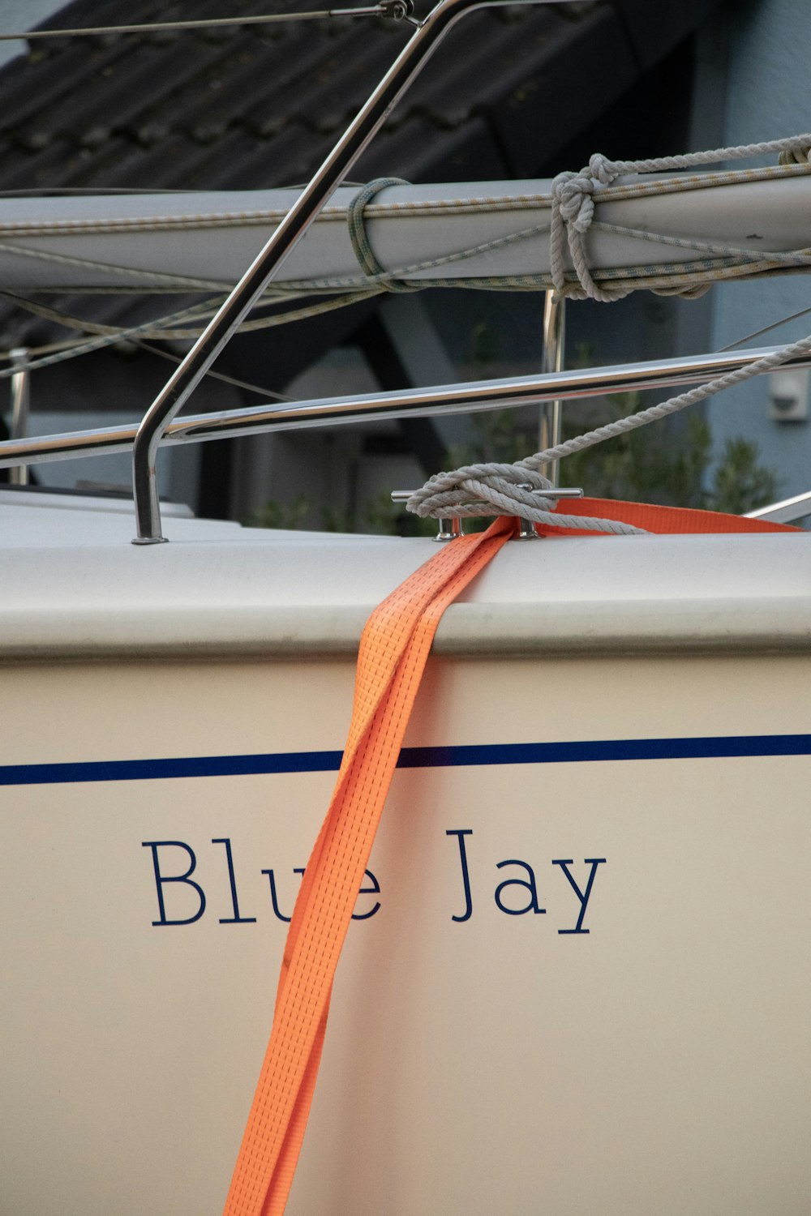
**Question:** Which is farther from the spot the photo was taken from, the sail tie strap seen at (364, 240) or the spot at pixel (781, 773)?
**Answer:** The sail tie strap seen at (364, 240), I'd say.

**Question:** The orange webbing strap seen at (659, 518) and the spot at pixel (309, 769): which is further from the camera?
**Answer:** It's the orange webbing strap seen at (659, 518).

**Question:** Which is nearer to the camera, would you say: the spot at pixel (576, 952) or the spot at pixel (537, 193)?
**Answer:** It's the spot at pixel (576, 952).

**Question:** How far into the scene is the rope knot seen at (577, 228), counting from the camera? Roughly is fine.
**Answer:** I'd say 1.5 m.

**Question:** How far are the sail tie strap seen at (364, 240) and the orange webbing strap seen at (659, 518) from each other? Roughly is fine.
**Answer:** Estimated: 0.4 m.

